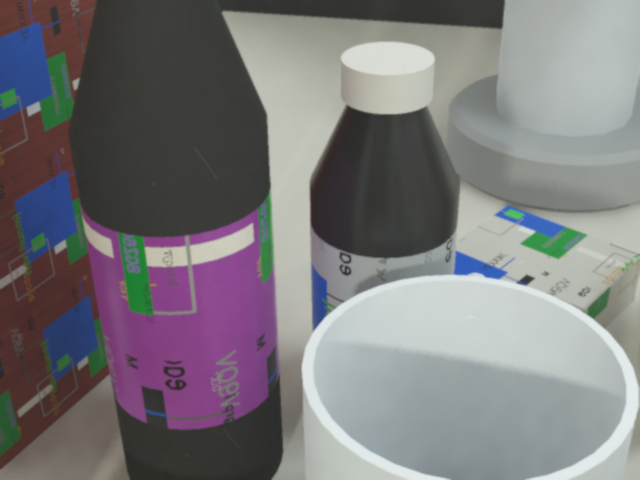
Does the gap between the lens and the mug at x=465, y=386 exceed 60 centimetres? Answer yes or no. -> no
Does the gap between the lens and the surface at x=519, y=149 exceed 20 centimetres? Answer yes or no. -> yes
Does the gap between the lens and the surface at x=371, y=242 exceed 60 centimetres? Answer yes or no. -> no
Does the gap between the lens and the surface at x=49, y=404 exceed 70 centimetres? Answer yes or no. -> no
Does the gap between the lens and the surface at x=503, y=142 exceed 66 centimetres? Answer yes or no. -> no
